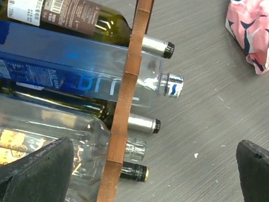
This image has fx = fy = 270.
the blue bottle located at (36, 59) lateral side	Left
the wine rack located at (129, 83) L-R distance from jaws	Left 2.7 cm
